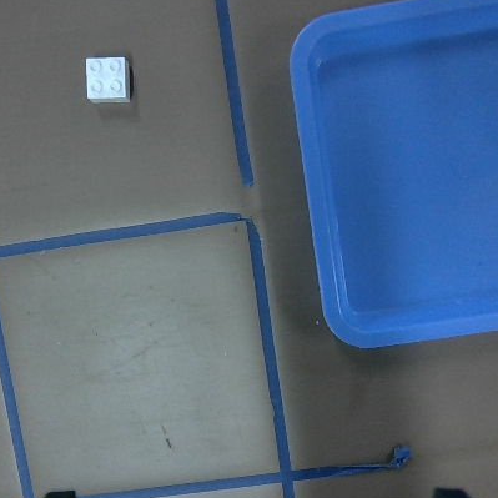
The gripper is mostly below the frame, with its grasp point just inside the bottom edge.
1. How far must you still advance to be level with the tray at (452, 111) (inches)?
approximately 13.2 inches
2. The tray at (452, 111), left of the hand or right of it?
right
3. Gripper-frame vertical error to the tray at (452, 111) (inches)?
up: 6.7 inches
